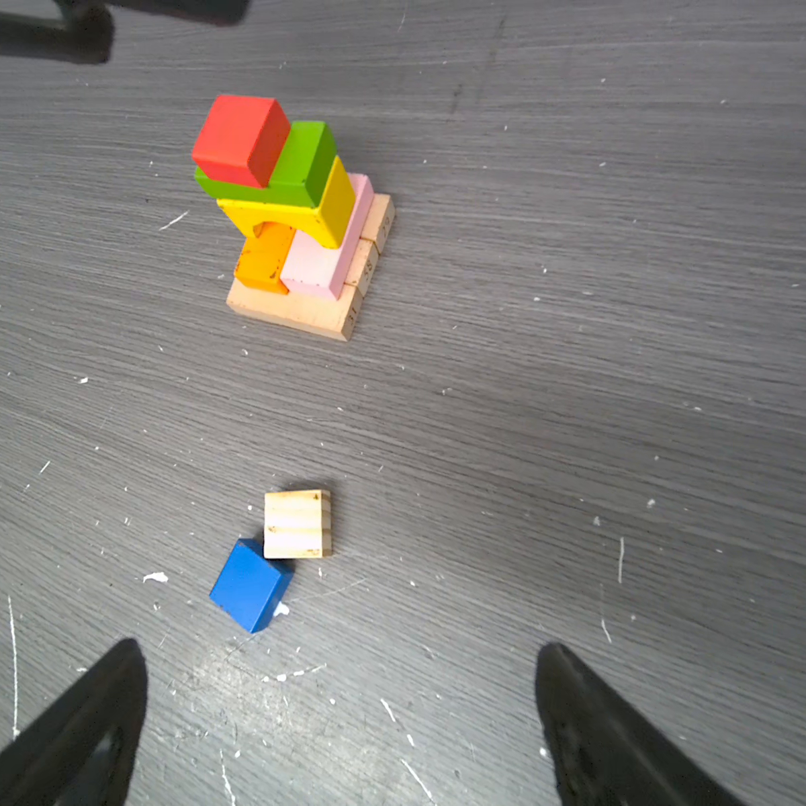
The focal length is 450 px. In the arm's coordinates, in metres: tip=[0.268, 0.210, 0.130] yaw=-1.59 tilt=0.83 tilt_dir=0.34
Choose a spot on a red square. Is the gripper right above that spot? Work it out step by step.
Red square: at (240, 144)
Going straight down, the gripper lands at: (431, 604)
Gap right in the picture ~ -0.051 m
Gap up in the picture ~ 0.168 m
Picture right, in the arm's axes = (cos(yaw), sin(yaw)) = (cos(-1.59), sin(-1.59)) = (-0.019, -1.000)
Picture up, in the arm's axes = (-sin(yaw), cos(yaw)) = (1.000, -0.019)
Move = gap right * picture right + gap up * picture up = -0.051 * (-0.019, -1.000) + 0.168 * (1.000, -0.019) = (0.169, 0.048) m
Goal = tip + move = (0.268, 0.210) + (0.169, 0.048) = (0.437, 0.258) m
Length of the move = sqrt(0.169**2 + 0.048**2) = 0.176 m
Lined up (within 0.02 m)? 0.176 >= 0.02, so no
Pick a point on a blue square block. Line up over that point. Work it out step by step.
Blue square block: at (253, 580)
Going straight down, the gripper lands at: (431, 604)
Gap right in the picture ~ -0.080 m
Gap up in the picture ~ 0.009 m
Picture right, in the arm's axes = (cos(yaw), sin(yaw)) = (cos(-1.59), sin(-1.59)) = (-0.019, -1.000)
Picture up, in the arm's axes = (-sin(yaw), cos(yaw)) = (1.000, -0.019)
Move = gap right * picture right + gap up * picture up = -0.080 * (-0.019, -1.000) + 0.009 * (1.000, -0.019) = (0.011, 0.080) m
Goal = tip + move = (0.268, 0.210) + (0.011, 0.080) = (0.279, 0.290) m
Length of the move = sqrt(0.011**2 + 0.080**2) = 0.081 m
Lined up to begin with (within 0.02 m)? 0.081 >= 0.02, so no
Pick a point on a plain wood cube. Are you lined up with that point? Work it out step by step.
Plain wood cube: at (297, 513)
Going straight down, the gripper lands at: (431, 604)
Gap right in the picture ~ -0.059 m
Gap up in the picture ~ 0.038 m
Picture right, in the arm's axes = (cos(yaw), sin(yaw)) = (cos(-1.59), sin(-1.59)) = (-0.019, -1.000)
Picture up, in the arm's axes = (-sin(yaw), cos(yaw)) = (1.000, -0.019)
Move = gap right * picture right + gap up * picture up = -0.059 * (-0.019, -1.000) + 0.038 * (1.000, -0.019) = (0.039, 0.058) m
Goal = tip + move = (0.268, 0.210) + (0.039, 0.058) = (0.307, 0.268) m
Length of the move = sqrt(0.039**2 + 0.058**2) = 0.070 m
Lined up (within 0.02 m)? 0.070 >= 0.02, so no
